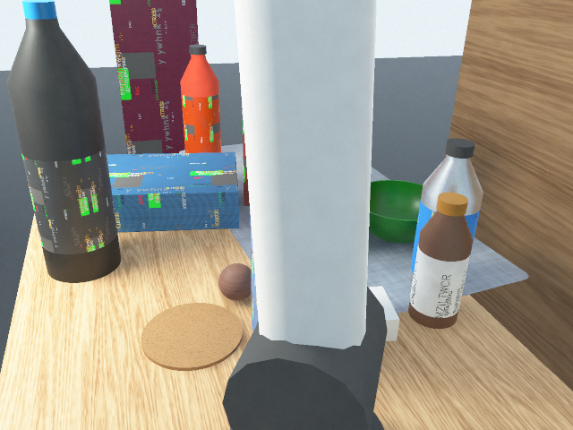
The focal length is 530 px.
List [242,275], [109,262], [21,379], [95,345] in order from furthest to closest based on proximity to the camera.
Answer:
[109,262] → [242,275] → [95,345] → [21,379]

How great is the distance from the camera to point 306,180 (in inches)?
10.71

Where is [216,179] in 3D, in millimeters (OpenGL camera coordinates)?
(-103, 52, -781)

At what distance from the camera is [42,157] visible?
569 mm

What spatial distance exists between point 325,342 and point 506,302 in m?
0.808

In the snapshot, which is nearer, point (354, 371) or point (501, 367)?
point (354, 371)

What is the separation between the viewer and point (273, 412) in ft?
1.081

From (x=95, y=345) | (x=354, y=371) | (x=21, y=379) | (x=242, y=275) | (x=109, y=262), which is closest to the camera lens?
(x=354, y=371)

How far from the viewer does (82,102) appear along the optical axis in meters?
0.562

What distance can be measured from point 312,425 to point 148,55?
1.978 meters

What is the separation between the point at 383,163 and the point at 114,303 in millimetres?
2369

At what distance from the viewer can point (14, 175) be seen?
8.458 ft

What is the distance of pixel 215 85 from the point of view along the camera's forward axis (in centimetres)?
95.6

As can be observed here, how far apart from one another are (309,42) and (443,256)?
1.148 feet

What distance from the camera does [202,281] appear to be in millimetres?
648

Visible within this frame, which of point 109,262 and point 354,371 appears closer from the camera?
point 354,371

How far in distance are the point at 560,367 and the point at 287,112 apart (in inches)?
33.68

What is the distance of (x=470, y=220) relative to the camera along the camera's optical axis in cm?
58.7

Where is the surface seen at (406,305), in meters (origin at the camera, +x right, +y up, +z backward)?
(0.139, -0.106, -0.611)

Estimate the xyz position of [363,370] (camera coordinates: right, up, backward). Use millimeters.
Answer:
(48, -97, -328)

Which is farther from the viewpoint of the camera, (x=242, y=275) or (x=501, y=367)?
(x=242, y=275)

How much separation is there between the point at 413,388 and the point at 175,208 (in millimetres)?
409

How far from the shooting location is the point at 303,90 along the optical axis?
25.2cm
